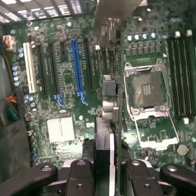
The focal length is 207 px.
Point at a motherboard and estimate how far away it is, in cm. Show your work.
Pixel: (58, 128)
Opposite edges: (24, 95), (195, 73)
Span in the image = sqrt((195 - 24)**2 + (95 - 73)**2) = 172 px
Actual span ~ 30.3 cm
Distance = focal length * actual span / span in the image = 207 * 30.3 / 172 = 36.5 cm
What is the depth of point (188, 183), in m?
0.089
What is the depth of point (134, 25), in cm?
35.7
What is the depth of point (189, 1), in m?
0.353
